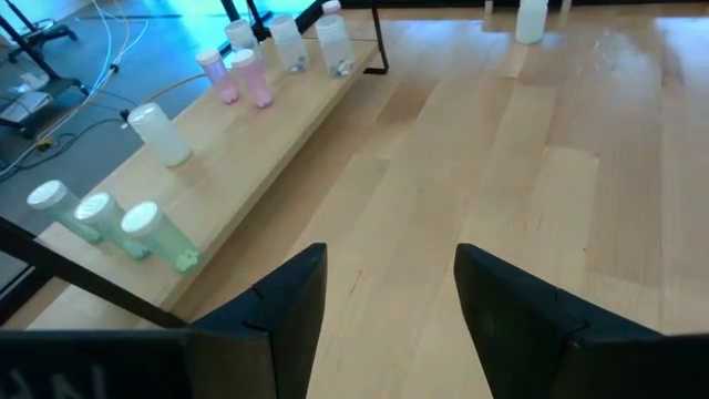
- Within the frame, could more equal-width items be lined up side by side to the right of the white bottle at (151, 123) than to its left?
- Yes
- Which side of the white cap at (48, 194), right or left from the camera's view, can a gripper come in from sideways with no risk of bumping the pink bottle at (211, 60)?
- Left
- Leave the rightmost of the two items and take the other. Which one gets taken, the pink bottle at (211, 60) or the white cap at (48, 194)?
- The white cap
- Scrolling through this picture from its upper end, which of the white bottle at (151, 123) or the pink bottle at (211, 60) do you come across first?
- The pink bottle
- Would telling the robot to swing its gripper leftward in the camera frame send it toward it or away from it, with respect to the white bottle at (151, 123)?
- Toward it
